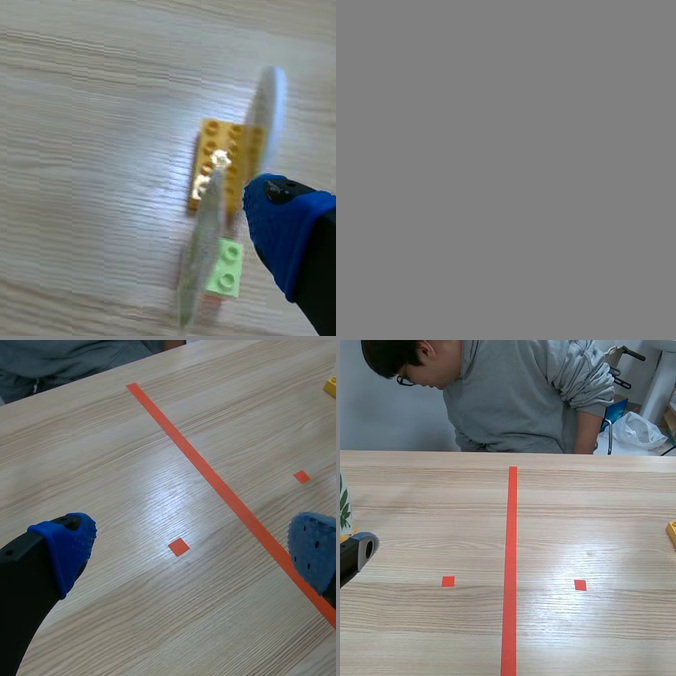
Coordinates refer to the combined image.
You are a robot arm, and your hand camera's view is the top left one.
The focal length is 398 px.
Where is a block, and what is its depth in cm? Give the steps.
Location: (225, 268)
Endpoints: (220, 295), (230, 238)
Size in the image = √((230 - 220)² + (295 - 238)²) = 58 px
Physical size ≈ 3.7 cm
Depth = focal length · physical size / size in the image = 398 · 3.7 / 58 = 25.4 cm
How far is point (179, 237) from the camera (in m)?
0.289
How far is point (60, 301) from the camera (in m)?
0.267
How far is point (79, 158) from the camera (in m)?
0.305
